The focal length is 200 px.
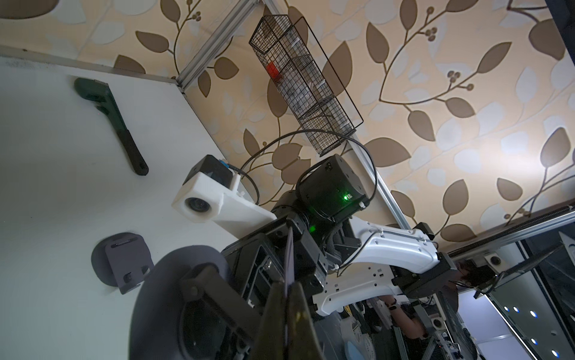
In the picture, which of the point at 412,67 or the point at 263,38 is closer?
the point at 412,67

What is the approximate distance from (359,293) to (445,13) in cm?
72.0

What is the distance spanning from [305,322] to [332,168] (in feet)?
0.605

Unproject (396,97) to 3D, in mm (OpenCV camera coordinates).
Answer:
(340, -238, 620)

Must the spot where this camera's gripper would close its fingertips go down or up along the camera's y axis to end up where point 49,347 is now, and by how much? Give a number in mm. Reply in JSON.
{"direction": "down", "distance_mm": 143}

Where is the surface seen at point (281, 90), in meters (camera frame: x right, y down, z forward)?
(-0.014, -0.233, 0.560)

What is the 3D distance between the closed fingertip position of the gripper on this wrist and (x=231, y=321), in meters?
0.037

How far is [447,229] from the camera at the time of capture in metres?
0.682

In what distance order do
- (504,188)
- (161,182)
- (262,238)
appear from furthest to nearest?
(504,188), (161,182), (262,238)

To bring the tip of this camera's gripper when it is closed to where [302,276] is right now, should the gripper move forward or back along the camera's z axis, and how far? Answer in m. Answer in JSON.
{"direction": "forward", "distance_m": 0.094}

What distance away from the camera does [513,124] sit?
1.854 feet

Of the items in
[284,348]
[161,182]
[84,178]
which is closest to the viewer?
[284,348]

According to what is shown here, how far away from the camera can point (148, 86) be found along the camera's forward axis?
597 millimetres

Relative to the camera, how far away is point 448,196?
655 millimetres

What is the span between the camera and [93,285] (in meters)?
0.304

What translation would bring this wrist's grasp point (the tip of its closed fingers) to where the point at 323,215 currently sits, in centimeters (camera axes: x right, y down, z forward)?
(4.3, -1.0, 14.5)

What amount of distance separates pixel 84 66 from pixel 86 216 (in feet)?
1.207

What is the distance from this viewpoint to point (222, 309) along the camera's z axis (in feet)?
0.350

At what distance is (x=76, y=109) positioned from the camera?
0.403 metres

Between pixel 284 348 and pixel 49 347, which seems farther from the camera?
pixel 49 347

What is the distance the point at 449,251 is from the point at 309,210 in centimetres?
73.3

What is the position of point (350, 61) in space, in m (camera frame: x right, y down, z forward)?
(0.199, -0.346, 0.628)

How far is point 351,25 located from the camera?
603 millimetres

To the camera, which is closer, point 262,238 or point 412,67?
point 262,238

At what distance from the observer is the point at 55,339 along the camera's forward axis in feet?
0.833

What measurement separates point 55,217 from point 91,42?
395 mm

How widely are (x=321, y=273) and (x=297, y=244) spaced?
37 millimetres
